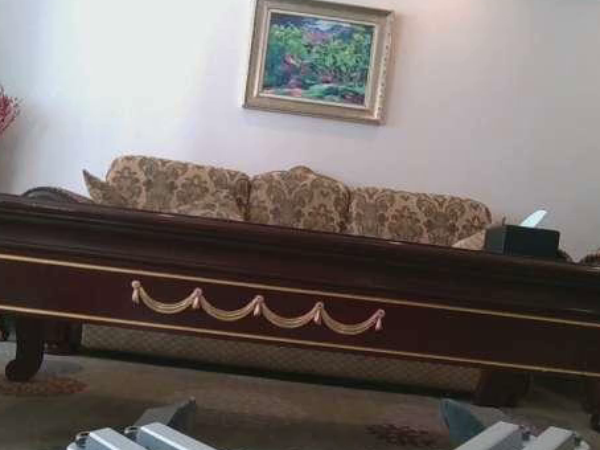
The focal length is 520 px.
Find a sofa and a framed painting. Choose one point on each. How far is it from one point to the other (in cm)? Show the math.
Sofa: at (276, 201), depth ≈ 271.9 cm
Framed painting: at (317, 58), depth ≈ 298.9 cm
Gap across the image ≈ 91.0 cm
Depth gap = 298.9 - 271.9 = 27.0 cm
Distance = √(gap across the image² + depth gap²) = √(91.0² + 27.0²) = 94.9 cm
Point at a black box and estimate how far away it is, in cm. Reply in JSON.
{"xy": [522, 238], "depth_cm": 111.5}
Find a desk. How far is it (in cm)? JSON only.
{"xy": [276, 253], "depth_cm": 91.7}
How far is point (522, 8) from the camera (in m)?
3.006
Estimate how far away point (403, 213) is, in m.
2.707
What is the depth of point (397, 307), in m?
0.937
